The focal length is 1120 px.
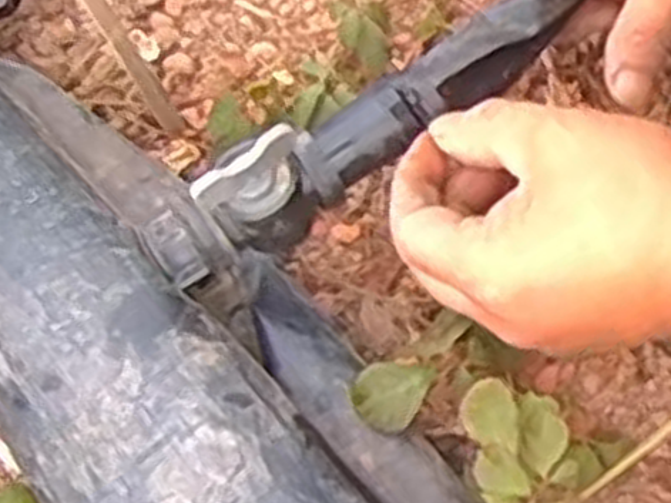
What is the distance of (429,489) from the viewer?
1.323ft

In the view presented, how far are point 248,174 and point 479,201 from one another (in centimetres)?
8.4

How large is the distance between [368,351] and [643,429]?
0.383 feet

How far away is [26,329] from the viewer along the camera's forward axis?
375mm

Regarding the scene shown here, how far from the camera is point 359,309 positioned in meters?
0.480

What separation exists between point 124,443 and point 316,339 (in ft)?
0.326

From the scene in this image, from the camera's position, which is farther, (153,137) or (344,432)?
(153,137)

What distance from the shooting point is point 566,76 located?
20.10 inches

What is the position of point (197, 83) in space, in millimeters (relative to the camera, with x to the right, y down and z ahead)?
(-67, -81, 540)

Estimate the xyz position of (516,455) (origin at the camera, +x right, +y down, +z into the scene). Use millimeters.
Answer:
(55, 62, 344)

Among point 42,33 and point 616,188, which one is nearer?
point 616,188

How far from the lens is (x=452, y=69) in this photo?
1.367 ft

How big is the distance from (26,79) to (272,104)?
112mm

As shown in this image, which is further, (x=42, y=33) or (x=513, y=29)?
(x=42, y=33)

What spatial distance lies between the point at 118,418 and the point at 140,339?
0.027 m

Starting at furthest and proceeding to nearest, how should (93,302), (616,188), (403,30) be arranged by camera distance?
(403,30)
(93,302)
(616,188)

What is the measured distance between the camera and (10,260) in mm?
385

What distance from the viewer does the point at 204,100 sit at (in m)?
0.533

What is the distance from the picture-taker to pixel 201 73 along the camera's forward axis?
0.541 meters

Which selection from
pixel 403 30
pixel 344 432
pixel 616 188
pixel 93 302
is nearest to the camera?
pixel 616 188

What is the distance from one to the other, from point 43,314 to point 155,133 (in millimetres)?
181

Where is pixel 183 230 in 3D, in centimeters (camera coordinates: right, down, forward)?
(-5.5, -0.8, 40.7)

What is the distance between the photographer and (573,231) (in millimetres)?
344
